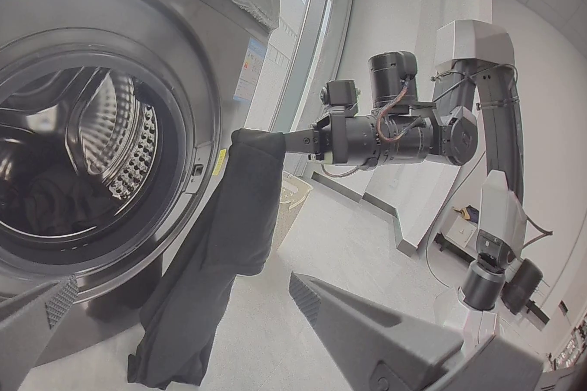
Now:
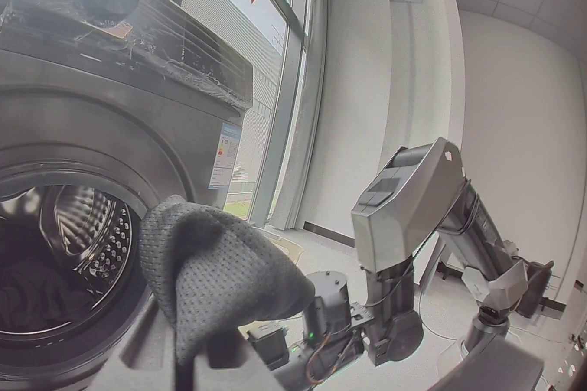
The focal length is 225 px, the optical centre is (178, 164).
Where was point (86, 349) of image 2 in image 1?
[109, 250]
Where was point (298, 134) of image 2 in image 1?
[316, 82]
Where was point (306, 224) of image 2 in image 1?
[315, 174]
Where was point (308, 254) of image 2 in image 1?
[313, 203]
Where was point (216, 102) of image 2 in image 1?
[246, 15]
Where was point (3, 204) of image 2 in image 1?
[28, 120]
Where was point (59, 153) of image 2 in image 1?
[104, 39]
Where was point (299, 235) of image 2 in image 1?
[306, 184]
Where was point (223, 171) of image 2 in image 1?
[247, 84]
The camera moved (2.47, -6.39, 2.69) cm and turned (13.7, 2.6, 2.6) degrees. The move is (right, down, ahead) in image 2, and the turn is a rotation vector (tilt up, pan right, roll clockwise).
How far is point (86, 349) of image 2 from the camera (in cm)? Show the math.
Same point in image 1: (109, 250)
Lens distortion: too large to triangulate
Estimated depth ≈ 28.0 cm
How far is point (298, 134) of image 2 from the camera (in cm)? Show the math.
Same point in image 1: (316, 82)
Lens distortion: too large to triangulate
Estimated depth ≈ 195.3 cm
